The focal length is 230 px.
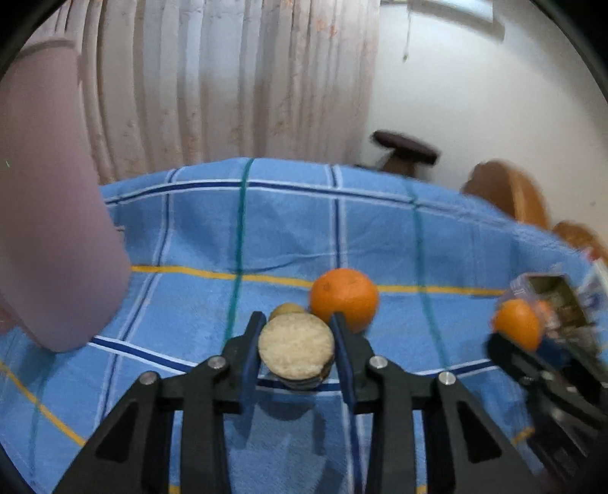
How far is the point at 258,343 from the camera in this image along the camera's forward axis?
0.321ft

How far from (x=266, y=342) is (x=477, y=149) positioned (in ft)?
8.548

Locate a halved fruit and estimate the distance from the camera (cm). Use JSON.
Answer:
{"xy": [296, 348], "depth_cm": 9.5}

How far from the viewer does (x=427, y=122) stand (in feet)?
5.737

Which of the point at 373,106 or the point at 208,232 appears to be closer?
the point at 208,232

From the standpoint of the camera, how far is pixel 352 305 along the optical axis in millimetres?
137

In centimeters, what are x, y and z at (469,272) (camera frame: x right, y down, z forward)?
(17.8, 1.3, 19.1)

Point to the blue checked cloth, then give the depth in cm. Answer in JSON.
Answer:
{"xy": [289, 228], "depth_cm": 18.6}

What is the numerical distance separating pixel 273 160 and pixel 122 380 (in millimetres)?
226

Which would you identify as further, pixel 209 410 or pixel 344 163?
pixel 344 163

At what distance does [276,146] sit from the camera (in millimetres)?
1119

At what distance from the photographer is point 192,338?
0.139m

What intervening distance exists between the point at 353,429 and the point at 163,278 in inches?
7.02

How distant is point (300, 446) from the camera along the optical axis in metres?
0.097

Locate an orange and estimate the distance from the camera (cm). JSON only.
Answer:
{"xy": [344, 298], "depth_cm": 13.7}

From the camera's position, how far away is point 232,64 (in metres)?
0.676

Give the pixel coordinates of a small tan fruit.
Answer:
(287, 310)

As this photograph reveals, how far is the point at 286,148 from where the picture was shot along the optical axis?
1.197m

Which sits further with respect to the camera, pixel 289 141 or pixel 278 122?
pixel 289 141

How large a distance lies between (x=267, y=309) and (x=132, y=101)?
0.773 metres

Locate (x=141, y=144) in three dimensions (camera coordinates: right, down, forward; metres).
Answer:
(-0.521, -0.388, 0.580)
